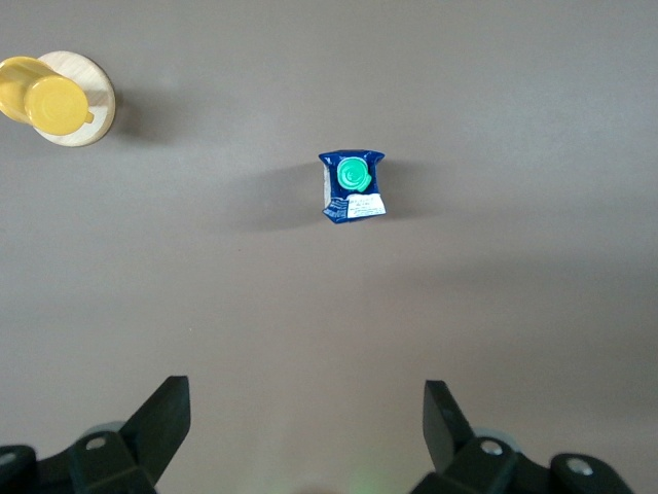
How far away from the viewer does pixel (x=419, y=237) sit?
23.9 inches
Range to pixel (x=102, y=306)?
24.9 inches
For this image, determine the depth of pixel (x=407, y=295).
24.6 inches
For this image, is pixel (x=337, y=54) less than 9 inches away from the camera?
no
